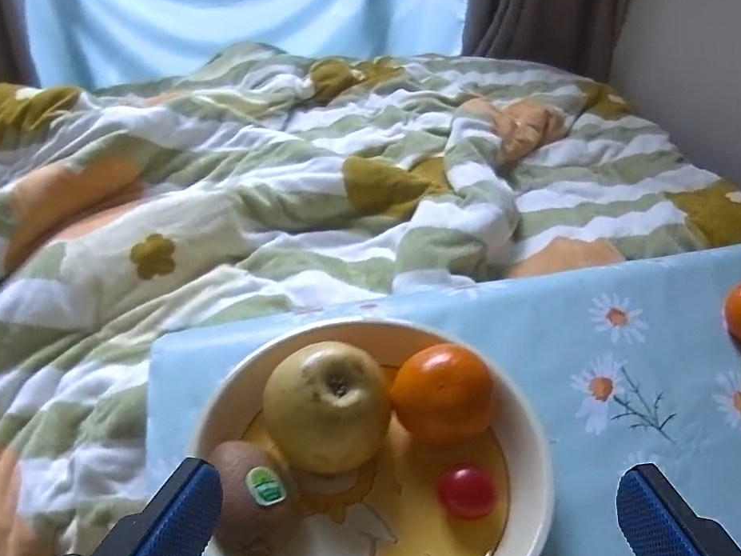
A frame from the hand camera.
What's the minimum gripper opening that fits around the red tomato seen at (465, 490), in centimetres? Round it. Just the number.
3

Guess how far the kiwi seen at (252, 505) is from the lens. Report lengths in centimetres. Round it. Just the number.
22

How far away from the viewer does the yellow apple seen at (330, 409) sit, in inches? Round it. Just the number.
9

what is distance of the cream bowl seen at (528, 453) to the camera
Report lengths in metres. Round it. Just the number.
0.27

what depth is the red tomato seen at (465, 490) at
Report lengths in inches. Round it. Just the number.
10

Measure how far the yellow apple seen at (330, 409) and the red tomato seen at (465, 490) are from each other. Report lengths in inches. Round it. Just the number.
3

